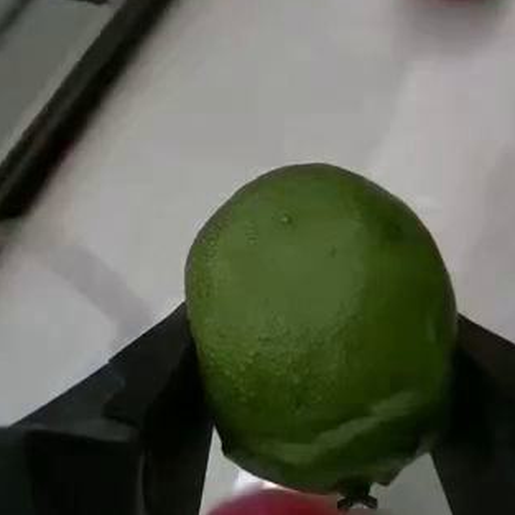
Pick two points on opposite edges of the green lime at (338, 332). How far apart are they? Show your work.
Actual size ~ 3.9 cm
Edge pixels: (199, 364), (454, 306)
Size in the image = sqrt((454 - 199)**2 + (364 - 306)**2) = 262 px
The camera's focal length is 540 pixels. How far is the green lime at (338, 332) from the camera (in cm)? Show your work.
Depth = focal length * actual size / size in the image = 540 * 3.9 / 262 = 8.0 cm
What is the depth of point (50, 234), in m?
0.301
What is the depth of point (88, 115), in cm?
33.4
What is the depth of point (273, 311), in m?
0.077
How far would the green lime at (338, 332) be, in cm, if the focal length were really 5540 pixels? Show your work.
Depth = focal length * actual size / size in the image = 5540 * 3.9 / 262 = 82.5 cm
